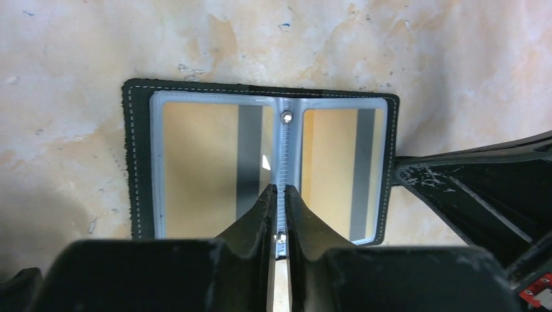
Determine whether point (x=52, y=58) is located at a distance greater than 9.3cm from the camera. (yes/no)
yes

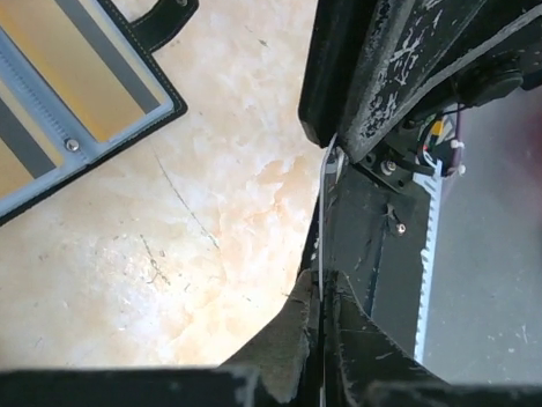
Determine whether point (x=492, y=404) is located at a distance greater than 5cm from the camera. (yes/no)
no

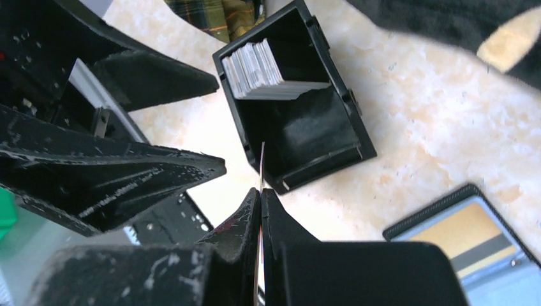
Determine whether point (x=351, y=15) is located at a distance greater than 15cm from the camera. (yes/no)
yes

